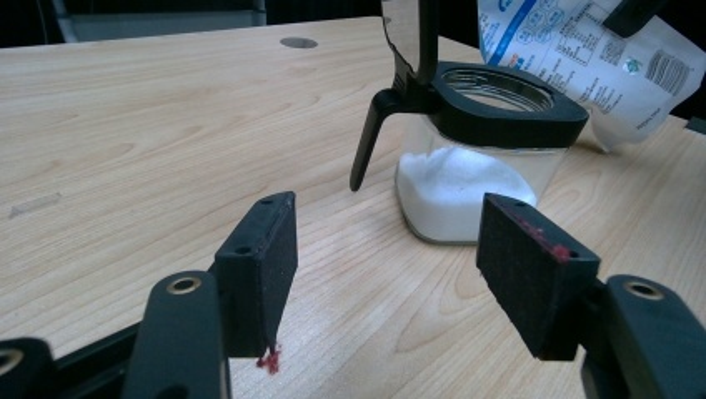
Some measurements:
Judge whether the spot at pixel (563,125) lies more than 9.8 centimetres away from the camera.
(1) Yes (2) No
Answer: 1
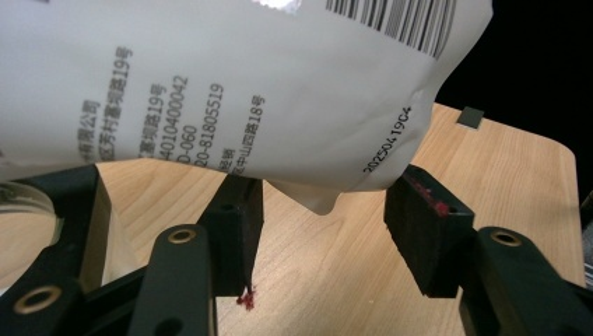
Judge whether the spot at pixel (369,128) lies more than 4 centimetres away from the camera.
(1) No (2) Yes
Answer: 2
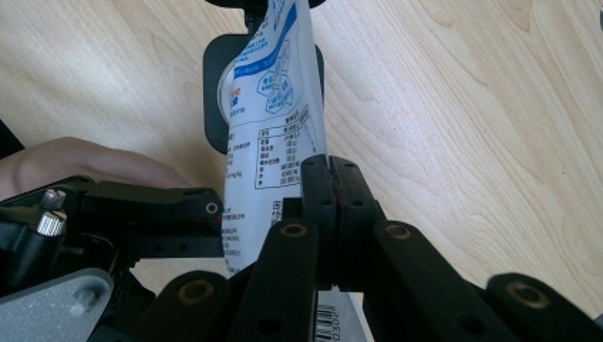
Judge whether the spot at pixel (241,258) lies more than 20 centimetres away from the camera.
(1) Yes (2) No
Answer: 2
